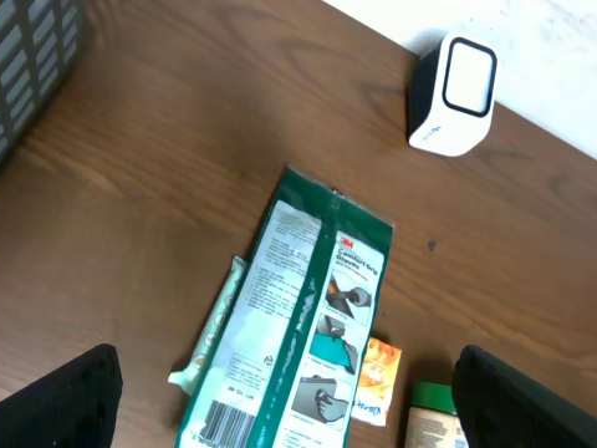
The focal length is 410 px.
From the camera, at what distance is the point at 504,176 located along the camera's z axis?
0.577 meters

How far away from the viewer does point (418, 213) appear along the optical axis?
0.498 meters

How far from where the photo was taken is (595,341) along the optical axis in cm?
55.8

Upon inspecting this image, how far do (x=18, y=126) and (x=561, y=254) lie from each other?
0.661 metres

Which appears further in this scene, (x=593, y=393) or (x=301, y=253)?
(x=593, y=393)

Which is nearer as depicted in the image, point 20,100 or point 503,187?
point 20,100

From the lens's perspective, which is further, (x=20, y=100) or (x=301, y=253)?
(x=301, y=253)

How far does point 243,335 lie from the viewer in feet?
1.111

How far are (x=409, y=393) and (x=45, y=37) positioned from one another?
0.451 m

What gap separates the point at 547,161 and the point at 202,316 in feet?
1.853

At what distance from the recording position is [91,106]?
37.7 centimetres

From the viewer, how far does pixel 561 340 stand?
0.534 meters

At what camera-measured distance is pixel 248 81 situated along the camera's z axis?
454mm

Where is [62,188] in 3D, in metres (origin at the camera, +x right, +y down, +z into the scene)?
(-0.209, -0.031, 0.348)

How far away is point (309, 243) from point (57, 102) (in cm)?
27.1

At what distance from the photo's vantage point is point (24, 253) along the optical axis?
323 millimetres

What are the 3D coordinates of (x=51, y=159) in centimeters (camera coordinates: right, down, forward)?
(-22.0, -5.7, 35.0)

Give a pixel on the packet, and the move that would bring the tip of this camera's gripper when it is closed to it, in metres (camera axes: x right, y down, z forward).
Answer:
[306,330], offset (0.011, 0.061, 0.265)
